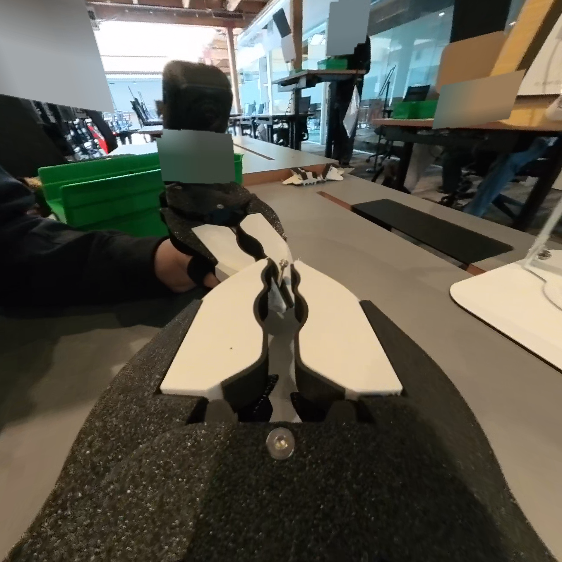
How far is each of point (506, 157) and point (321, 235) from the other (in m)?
1.893

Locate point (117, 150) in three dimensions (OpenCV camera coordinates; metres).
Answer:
(-0.804, -0.640, 1.160)

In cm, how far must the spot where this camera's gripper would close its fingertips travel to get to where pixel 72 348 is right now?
21.6

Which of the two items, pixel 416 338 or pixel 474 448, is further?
pixel 416 338

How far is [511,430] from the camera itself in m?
0.149

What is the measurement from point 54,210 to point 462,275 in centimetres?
59.5

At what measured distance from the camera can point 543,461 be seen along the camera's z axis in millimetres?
136

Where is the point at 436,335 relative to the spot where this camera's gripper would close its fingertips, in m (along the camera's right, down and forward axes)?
(0.140, 0.059, 0.070)

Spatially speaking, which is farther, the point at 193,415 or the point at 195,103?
the point at 195,103

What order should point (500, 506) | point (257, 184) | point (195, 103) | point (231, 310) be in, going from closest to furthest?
point (500, 506) → point (231, 310) → point (195, 103) → point (257, 184)

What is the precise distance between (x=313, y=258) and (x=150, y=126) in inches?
163.04

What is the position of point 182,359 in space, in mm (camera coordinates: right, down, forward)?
(-29, 23, 70)

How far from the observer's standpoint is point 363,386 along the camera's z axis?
0.063 meters

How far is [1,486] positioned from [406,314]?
31.4 centimetres

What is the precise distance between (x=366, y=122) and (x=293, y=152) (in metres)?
5.040

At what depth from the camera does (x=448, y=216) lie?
432 mm

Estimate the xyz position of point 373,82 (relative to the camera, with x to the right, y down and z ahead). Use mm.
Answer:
(1732, -3713, 4408)

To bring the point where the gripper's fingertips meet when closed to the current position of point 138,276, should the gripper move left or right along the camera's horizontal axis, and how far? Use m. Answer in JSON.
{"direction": "left", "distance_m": 0.150}

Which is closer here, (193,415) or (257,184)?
(193,415)

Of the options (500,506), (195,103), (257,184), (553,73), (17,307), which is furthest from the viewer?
(257,184)

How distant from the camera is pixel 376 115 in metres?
4.603

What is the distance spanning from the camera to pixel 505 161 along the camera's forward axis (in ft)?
4.944

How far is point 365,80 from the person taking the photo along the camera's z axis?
4.491 metres

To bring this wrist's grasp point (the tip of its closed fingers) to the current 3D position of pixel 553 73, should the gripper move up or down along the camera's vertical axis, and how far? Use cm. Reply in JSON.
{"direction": "up", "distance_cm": 16.5}

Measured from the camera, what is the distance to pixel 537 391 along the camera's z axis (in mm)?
169

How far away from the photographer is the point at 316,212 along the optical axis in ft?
1.548

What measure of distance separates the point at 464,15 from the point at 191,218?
81.22 inches
